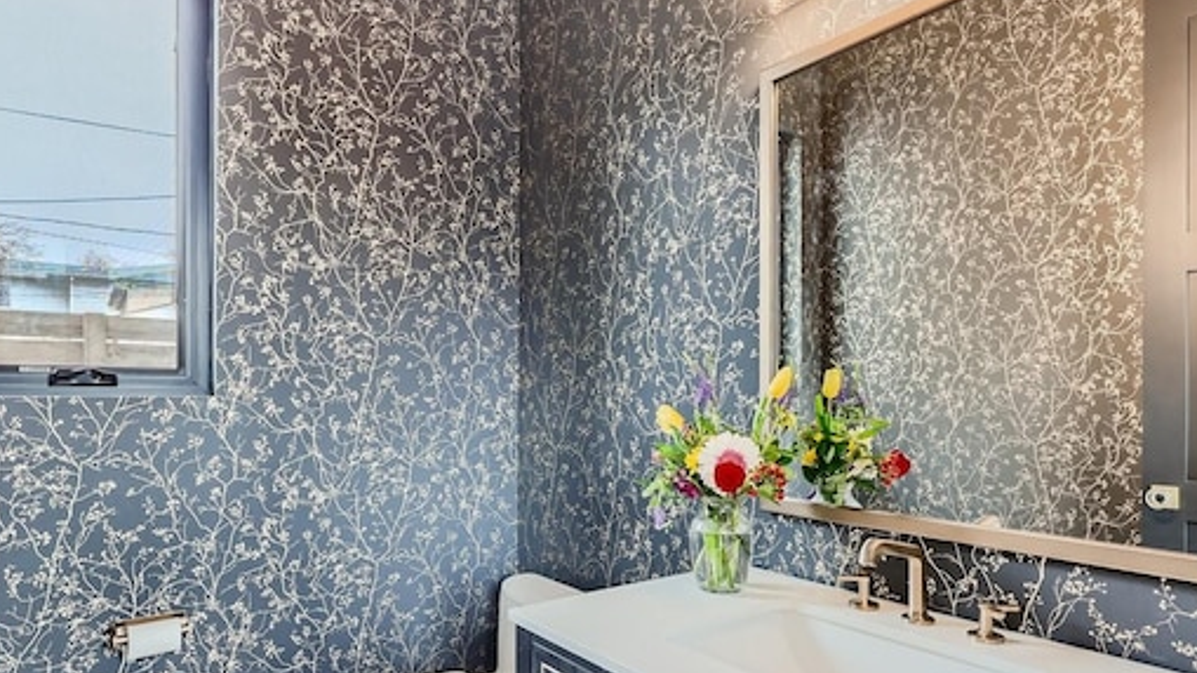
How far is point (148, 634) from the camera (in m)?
1.752
